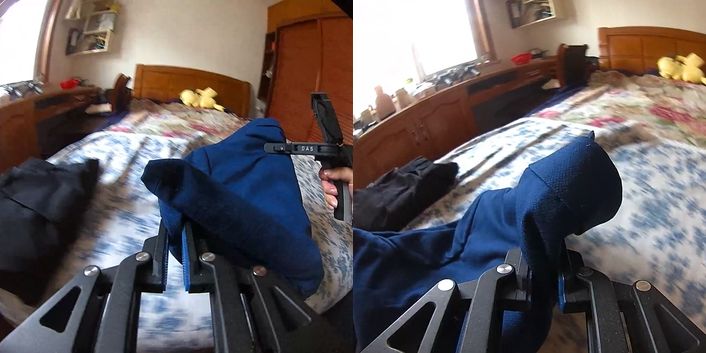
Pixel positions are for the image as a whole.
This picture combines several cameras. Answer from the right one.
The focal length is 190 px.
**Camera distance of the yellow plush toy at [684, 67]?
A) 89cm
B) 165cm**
A)

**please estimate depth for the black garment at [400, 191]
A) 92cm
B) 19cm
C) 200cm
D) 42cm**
D)

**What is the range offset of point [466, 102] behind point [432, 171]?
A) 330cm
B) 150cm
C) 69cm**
C)

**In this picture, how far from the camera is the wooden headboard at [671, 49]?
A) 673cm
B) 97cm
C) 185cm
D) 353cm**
B)

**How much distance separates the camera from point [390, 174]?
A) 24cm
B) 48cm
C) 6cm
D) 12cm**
B)

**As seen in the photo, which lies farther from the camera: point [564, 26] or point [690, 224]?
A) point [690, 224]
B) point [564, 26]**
B)

